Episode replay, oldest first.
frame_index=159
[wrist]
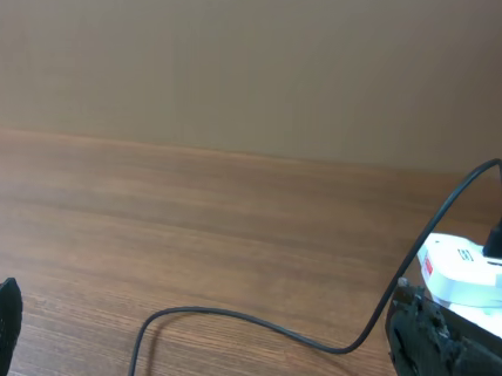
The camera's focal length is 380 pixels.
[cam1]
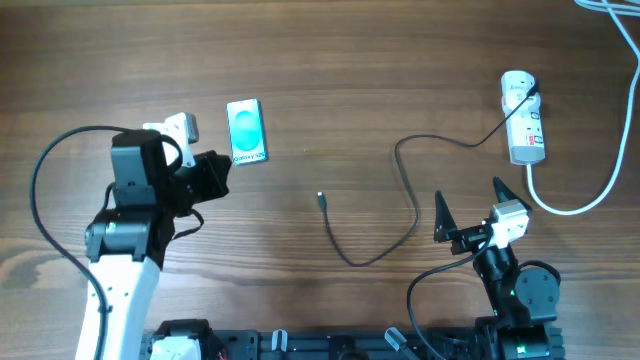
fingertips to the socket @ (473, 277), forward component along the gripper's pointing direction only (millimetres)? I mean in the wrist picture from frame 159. ~160mm
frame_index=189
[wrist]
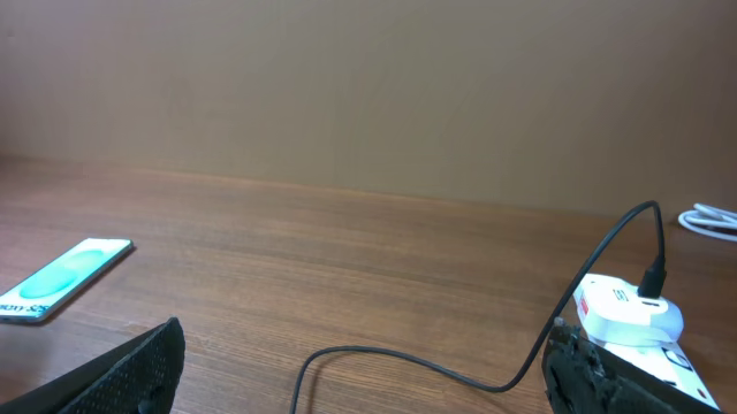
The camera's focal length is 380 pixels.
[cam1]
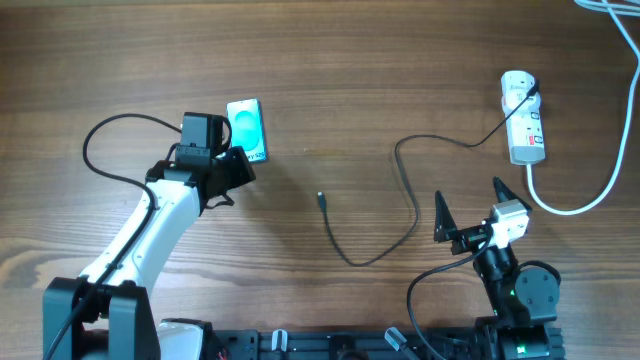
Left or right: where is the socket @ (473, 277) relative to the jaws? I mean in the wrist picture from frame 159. right
